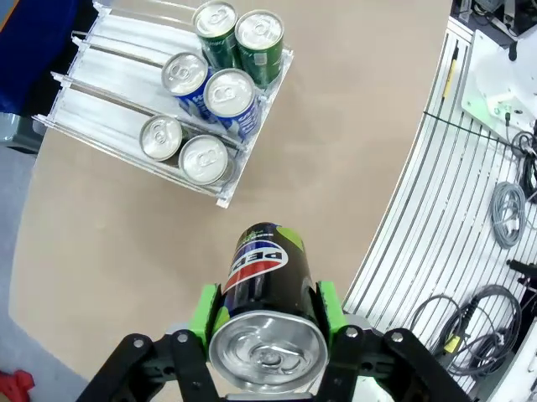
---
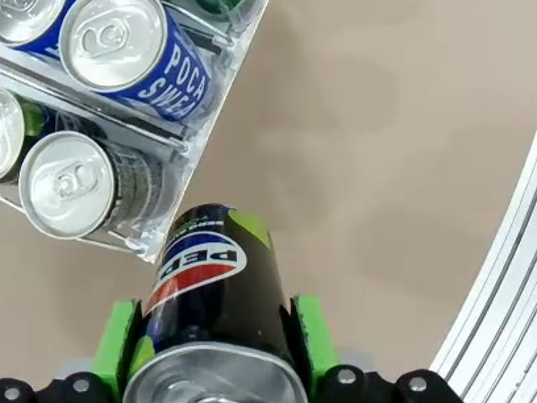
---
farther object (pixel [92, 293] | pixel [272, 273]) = pixel [92, 293]
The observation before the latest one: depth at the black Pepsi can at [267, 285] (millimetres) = 134
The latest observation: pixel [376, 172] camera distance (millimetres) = 327
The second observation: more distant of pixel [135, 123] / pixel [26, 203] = pixel [135, 123]
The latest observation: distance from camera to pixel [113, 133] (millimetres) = 334
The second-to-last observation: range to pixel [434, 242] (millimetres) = 567
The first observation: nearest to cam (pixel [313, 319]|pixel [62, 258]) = pixel [313, 319]
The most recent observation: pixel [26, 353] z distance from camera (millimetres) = 353
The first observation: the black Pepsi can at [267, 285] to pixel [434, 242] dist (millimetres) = 556
